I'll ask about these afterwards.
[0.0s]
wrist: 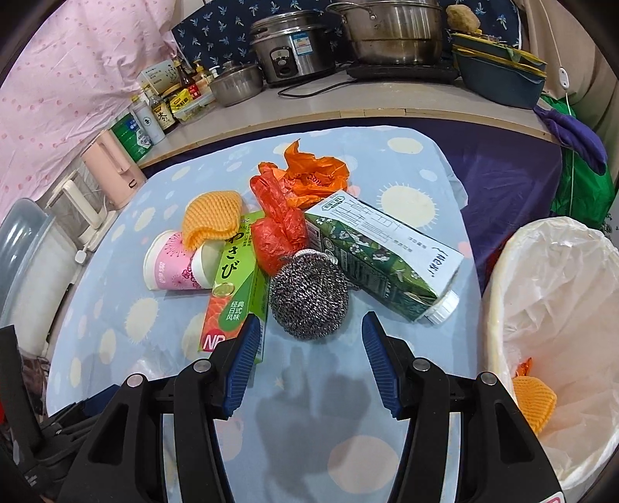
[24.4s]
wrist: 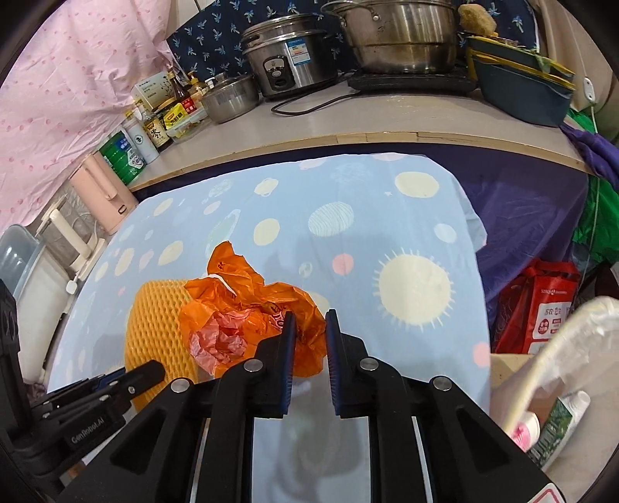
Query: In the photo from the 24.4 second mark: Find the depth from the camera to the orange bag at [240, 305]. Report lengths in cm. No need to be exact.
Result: Maybe 13 cm.
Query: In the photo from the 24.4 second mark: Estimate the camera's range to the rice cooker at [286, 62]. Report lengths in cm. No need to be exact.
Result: That's 46 cm.
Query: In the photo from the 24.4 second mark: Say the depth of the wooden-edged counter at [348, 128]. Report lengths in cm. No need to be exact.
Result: Roughly 32 cm.
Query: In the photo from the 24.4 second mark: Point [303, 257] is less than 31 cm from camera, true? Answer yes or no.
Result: Yes.
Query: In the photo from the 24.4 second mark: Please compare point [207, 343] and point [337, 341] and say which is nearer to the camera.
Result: Point [337, 341] is nearer the lens.
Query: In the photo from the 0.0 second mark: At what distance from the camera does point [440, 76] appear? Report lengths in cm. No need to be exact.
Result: I'd say 38 cm.
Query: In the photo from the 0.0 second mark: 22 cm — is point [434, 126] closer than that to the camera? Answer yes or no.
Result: No.
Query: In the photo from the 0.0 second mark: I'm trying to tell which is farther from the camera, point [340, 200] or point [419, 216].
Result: The farther one is point [419, 216].
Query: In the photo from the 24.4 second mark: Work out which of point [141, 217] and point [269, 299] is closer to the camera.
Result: Closer: point [269, 299]
